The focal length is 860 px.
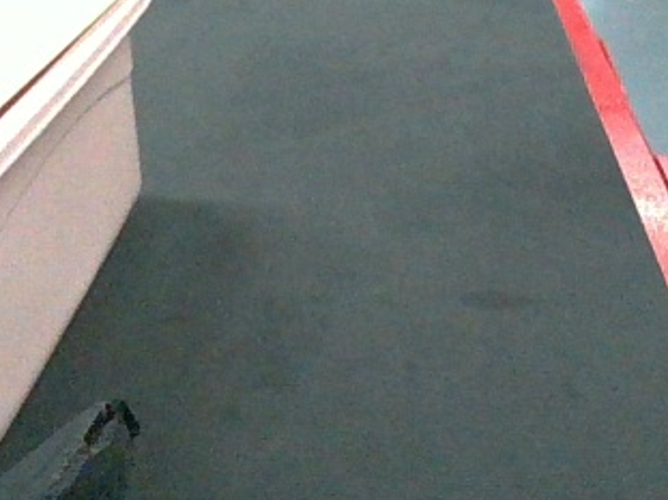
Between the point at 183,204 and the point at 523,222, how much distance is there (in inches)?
8.94

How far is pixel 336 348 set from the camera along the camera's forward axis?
0.452 metres

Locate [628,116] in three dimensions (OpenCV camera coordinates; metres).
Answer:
(0.245, -0.111, 0.701)

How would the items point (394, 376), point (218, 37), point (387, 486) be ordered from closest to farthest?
point (387, 486) < point (394, 376) < point (218, 37)

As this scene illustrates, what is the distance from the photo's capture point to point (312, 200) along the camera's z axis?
59.1 cm

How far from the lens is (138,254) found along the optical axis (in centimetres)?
53.7

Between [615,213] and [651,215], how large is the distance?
26mm

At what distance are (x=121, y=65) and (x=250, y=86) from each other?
0.299 m

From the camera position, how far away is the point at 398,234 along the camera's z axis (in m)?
0.547

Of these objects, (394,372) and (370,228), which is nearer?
(394,372)

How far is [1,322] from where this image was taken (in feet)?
1.223

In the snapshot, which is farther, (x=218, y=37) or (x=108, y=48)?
(x=218, y=37)

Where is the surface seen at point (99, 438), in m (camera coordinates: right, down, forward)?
(-0.026, 0.021, 0.098)

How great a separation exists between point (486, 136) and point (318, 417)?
0.333 metres

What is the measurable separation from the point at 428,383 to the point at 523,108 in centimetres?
35.8

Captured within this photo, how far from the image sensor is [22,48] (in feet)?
1.277

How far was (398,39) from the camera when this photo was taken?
2.832 ft

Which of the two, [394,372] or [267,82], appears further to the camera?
[267,82]

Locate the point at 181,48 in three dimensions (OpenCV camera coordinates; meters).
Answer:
(-0.150, -0.200, 0.862)

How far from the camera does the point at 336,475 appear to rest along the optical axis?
1.255ft

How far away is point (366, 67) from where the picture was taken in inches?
31.57

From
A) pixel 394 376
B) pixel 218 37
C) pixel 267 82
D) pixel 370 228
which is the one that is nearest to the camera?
pixel 394 376

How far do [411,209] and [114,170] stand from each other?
7.50 inches
